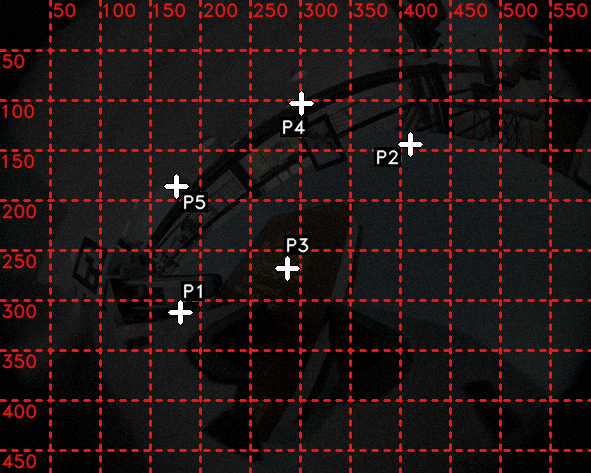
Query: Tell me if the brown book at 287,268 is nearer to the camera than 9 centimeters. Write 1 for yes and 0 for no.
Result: 0
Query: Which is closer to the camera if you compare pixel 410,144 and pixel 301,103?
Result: Pixel 410,144, it seems.
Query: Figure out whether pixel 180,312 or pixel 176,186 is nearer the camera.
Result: Pixel 180,312 is closest.
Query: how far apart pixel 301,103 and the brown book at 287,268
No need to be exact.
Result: My estimate is 74 centimeters.
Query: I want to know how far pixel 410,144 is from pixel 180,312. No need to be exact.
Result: Roughly 57 centimeters.
